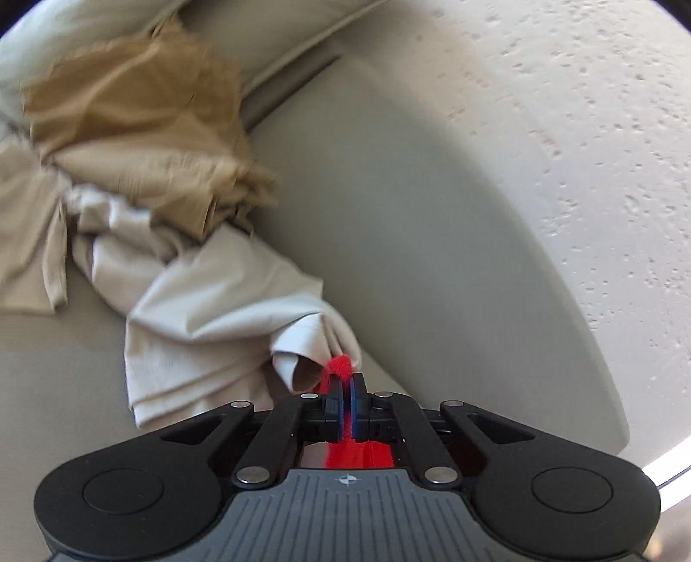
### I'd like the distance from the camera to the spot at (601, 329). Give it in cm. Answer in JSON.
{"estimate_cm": 48.1}

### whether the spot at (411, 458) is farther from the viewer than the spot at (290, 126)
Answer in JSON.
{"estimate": false}

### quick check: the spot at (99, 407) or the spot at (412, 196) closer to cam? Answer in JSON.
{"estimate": "spot at (99, 407)"}

